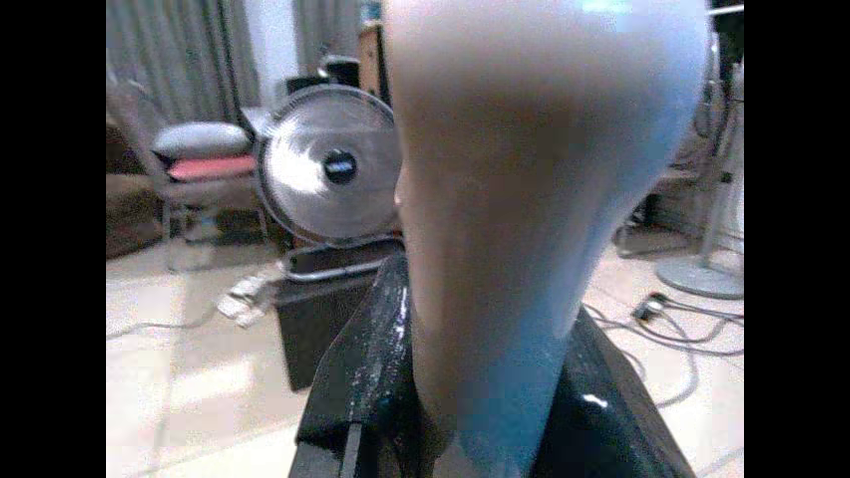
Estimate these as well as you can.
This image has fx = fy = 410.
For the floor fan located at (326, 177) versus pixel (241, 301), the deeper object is pixel (241, 301).
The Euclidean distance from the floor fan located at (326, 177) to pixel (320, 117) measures 158mm.
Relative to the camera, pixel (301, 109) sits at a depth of 1024mm.
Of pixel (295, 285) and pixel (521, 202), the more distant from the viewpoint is pixel (295, 285).
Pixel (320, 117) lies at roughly 1037mm from the camera.
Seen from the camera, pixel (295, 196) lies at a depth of 1023mm.
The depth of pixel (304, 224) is 1038mm.
